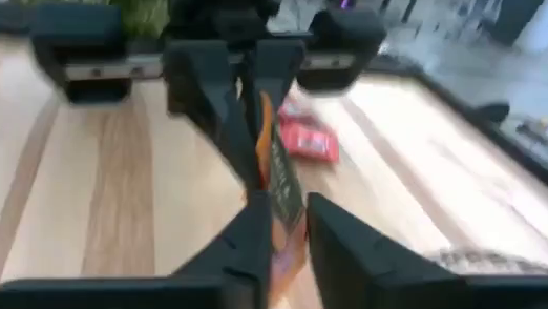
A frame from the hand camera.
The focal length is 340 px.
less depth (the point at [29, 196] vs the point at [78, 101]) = point at [78, 101]
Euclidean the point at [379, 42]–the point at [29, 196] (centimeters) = 27
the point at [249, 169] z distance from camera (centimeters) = 16
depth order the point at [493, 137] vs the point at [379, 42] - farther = point at [493, 137]
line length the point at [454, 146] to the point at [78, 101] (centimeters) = 47
